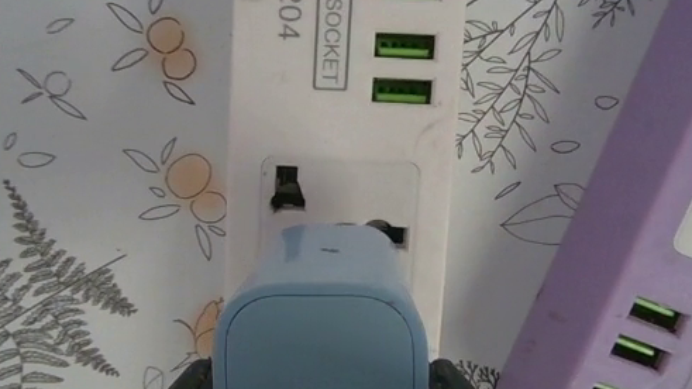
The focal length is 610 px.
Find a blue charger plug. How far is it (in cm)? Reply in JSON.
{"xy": [322, 350], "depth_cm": 7.6}
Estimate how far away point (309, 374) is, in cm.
7.7
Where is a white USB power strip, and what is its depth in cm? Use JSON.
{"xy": [354, 4], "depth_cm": 12.7}
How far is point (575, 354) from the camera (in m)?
0.140
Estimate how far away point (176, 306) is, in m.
0.167
